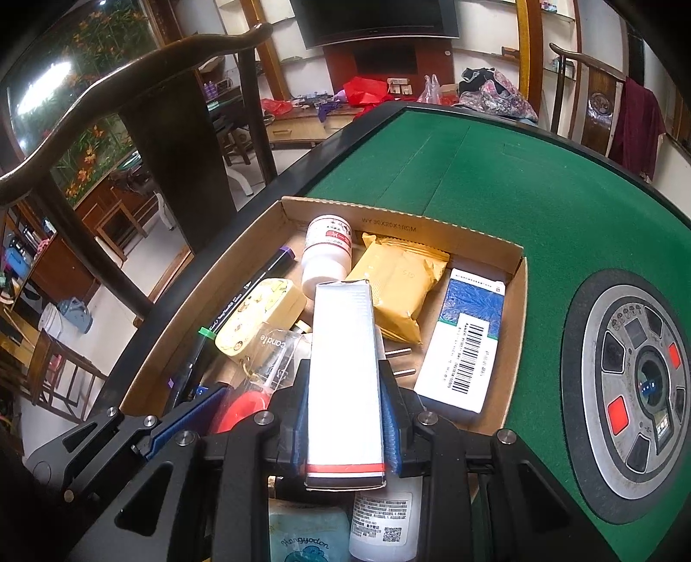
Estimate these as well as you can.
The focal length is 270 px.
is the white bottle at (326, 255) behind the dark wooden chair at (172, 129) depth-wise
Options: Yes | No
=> No
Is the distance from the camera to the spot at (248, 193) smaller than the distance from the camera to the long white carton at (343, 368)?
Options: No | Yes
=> No
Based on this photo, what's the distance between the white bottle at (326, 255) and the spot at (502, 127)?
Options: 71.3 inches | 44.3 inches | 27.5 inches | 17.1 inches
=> 17.1 inches
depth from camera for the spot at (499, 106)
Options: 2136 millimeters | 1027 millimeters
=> 1027 millimeters
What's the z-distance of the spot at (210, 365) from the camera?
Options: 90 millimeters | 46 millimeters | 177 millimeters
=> 177 millimeters
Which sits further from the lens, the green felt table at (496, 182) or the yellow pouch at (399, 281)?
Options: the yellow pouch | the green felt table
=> the green felt table
